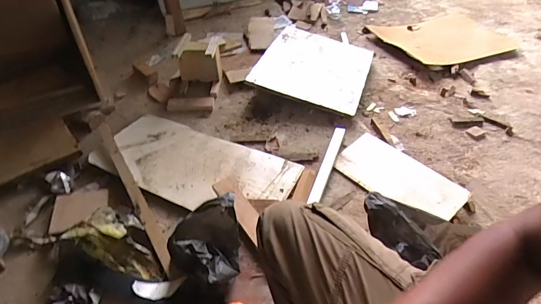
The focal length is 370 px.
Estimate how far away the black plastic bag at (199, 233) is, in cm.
74.8
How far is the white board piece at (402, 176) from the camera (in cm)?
103.4
